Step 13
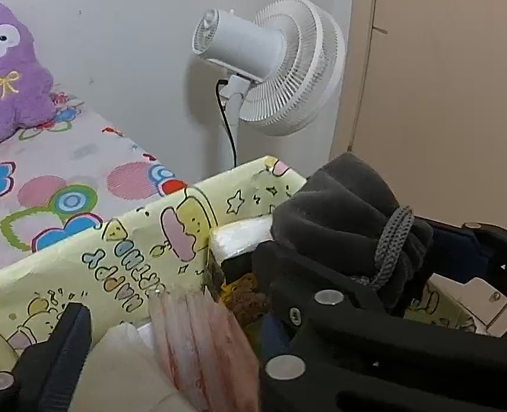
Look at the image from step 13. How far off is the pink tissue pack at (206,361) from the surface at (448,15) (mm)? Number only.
1003
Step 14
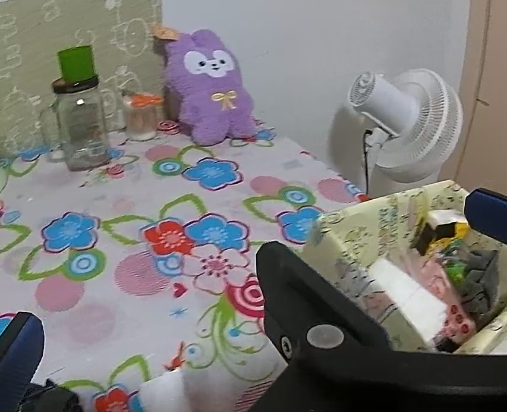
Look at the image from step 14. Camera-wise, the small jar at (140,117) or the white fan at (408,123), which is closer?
small jar
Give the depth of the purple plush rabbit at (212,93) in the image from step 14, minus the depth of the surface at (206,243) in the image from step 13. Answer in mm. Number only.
378
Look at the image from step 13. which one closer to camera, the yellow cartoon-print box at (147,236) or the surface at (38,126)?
yellow cartoon-print box at (147,236)
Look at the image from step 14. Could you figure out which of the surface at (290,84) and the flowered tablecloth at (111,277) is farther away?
surface at (290,84)
